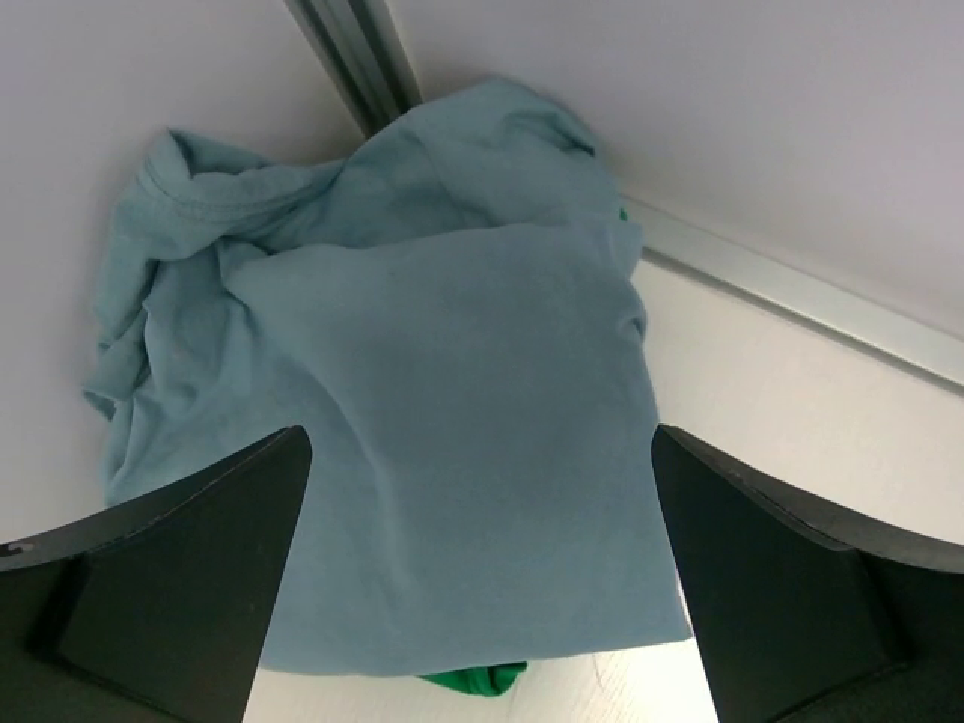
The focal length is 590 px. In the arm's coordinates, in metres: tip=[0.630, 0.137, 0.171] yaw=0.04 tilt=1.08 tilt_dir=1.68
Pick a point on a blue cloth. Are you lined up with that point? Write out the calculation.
Blue cloth: pixel (419, 300)
Going straight down, the gripper lands at: (505, 452)
Gap right in the image: about -0.031 m
Gap up in the image: about 0.054 m
Image right, in the arm's axes = (cos(yaw), sin(yaw)) = (cos(0.04), sin(0.04)) = (0.999, 0.040)
Image up, in the arm's axes = (-sin(yaw), cos(yaw)) = (-0.040, 0.999)
Move = gap right * image right + gap up * image up = -0.031 * (0.999, 0.040) + 0.054 * (-0.040, 0.999) = (-0.033, 0.053) m
New position = tip + move = (0.630, 0.137) + (-0.033, 0.053) = (0.597, 0.190) m
Length of the move = sqrt((-0.033)^2 + 0.053^2) = 0.062 m
Lined up (within 0.02 m)? 0.062 >= 0.02, so no
